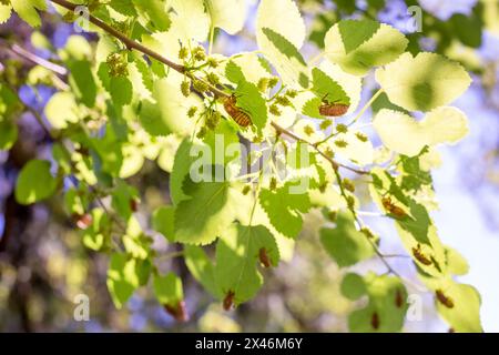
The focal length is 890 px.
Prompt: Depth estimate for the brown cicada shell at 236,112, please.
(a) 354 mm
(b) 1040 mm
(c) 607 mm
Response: (c)

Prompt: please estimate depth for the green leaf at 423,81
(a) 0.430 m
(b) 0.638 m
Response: (b)

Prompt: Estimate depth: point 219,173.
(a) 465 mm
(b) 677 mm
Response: (b)

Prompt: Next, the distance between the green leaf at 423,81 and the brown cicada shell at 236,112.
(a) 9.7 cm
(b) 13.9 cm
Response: (b)

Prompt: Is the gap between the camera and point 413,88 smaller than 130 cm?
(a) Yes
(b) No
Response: (a)

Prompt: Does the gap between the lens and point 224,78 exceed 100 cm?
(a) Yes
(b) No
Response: (b)

